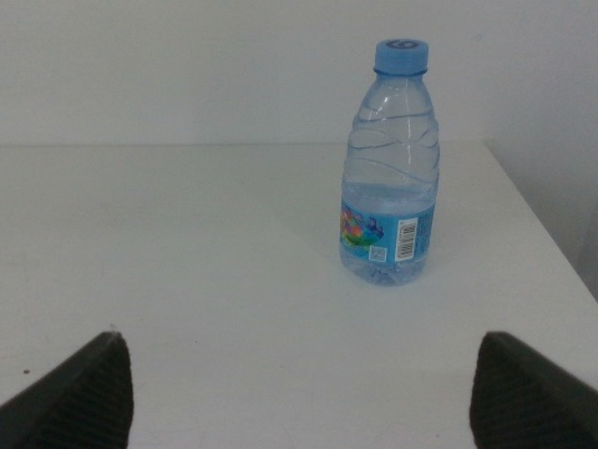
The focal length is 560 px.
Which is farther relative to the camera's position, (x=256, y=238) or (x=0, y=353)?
(x=256, y=238)

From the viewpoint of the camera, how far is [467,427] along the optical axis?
304 millimetres

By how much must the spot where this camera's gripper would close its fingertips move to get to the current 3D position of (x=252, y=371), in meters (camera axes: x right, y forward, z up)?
(-0.028, 0.216, -0.055)

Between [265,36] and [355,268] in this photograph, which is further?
[265,36]

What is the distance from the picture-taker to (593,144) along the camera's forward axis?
63.7 centimetres

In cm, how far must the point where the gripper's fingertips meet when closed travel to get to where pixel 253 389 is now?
21.4

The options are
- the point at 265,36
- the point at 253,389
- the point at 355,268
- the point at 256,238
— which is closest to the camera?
the point at 253,389

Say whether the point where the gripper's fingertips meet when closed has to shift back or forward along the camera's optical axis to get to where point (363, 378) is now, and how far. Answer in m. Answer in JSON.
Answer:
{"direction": "forward", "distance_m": 0.213}

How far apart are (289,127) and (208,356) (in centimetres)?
33.4

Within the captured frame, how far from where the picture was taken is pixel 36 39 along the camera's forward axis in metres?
0.56

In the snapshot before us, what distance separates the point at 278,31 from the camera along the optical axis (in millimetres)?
563

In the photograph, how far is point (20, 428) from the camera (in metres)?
0.08

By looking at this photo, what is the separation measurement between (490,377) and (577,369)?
0.27 meters

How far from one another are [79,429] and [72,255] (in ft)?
1.24

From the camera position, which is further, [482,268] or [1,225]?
[1,225]

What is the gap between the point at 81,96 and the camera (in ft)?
1.94

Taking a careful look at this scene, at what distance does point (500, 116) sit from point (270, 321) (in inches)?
15.08

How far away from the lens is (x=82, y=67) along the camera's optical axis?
0.58m

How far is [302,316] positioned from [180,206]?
18.8 cm

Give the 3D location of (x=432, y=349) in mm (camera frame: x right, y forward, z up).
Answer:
(83, 355, -78)

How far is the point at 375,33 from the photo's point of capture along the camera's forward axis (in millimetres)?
568

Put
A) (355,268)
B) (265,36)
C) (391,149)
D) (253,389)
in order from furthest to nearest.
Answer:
(265,36) > (355,268) > (391,149) > (253,389)

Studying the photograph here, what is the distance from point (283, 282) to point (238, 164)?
0.22 metres

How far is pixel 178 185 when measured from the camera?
1.797 feet

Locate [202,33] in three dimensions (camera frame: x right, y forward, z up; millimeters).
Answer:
(-97, 560, 191)

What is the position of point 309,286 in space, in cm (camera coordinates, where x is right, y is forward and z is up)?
(0.8, 40.8, -4.5)

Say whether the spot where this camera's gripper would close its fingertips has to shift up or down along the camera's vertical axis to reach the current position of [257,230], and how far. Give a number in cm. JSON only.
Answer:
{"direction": "up", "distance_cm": 2.8}
